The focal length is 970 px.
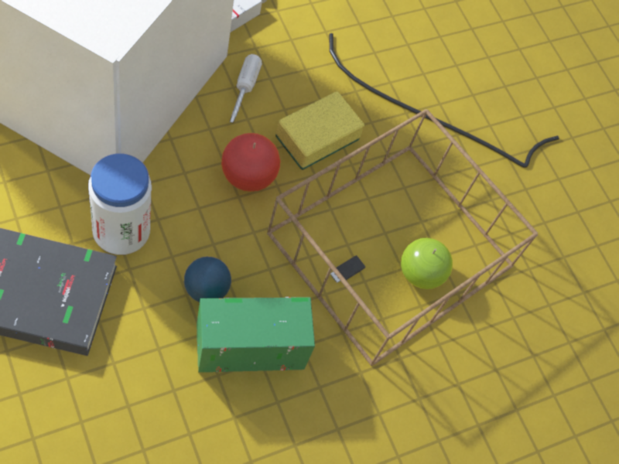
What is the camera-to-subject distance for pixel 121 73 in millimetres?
1028

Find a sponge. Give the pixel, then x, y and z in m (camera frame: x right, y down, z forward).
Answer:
(319, 130), at (0.013, -0.134, 1.278)

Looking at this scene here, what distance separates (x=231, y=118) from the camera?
1292 millimetres

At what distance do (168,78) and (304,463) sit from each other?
0.48 m

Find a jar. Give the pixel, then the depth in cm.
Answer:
(120,203), 107.9 cm

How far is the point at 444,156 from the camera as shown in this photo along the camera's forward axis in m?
1.27

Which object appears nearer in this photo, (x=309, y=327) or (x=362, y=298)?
(x=309, y=327)

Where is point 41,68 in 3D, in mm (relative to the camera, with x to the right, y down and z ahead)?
(-299, -183, 1084)

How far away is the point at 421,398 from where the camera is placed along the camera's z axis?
1168 millimetres

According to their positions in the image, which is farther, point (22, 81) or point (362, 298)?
point (362, 298)

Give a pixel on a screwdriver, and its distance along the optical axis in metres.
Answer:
(246, 80), 1.315 metres

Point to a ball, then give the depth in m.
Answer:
[207,278], 1.136 m

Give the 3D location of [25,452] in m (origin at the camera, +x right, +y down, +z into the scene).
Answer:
(-0.311, 0.243, 1.066)

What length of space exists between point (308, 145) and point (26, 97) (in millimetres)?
355

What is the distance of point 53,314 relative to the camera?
1115mm

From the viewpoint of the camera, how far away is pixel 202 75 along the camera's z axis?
1.30 meters

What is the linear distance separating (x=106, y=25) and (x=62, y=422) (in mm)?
440

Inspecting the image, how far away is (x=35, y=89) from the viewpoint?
1.13 metres

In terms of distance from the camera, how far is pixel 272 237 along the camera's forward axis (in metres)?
1.23

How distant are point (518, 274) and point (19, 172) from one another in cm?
65.3
